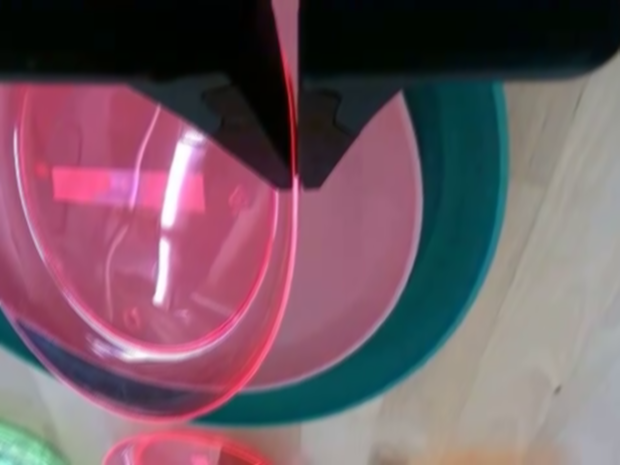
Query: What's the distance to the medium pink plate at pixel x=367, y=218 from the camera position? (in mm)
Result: 151 mm.
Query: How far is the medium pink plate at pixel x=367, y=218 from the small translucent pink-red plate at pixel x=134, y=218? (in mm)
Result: 85 mm.
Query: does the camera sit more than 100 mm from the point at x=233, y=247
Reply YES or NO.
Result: YES.
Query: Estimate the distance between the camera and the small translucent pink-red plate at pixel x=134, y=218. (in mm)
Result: 158 mm.
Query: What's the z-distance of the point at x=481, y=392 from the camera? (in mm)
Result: 223 mm.
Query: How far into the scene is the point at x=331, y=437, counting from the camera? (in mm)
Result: 270 mm.
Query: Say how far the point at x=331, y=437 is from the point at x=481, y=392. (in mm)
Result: 102 mm.
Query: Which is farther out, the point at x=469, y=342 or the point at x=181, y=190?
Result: The point at x=469, y=342.
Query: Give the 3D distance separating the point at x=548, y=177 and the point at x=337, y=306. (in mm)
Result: 97 mm.
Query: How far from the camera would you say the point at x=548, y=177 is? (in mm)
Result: 157 mm.
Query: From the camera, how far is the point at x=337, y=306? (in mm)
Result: 166 mm.
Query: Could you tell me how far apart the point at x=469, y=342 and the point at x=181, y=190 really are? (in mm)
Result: 155 mm.
